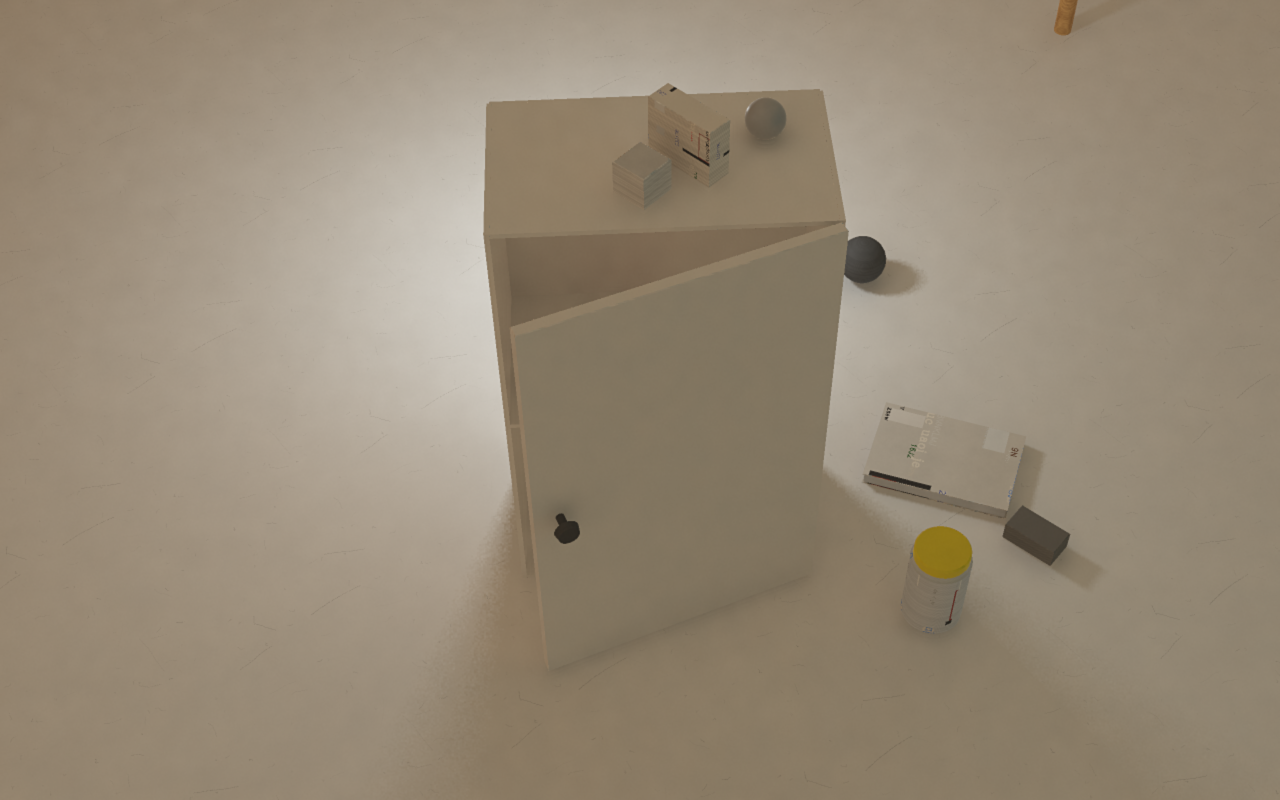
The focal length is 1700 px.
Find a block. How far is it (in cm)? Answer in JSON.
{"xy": [1036, 535], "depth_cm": 209.2}
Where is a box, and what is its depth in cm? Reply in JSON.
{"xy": [689, 134], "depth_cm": 166.4}
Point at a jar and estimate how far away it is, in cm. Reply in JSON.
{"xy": [936, 579], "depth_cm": 195.1}
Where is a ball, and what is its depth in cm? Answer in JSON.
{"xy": [864, 259], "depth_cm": 236.8}
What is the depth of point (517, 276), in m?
1.976
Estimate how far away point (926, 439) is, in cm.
220.7
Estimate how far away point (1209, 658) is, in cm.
200.7
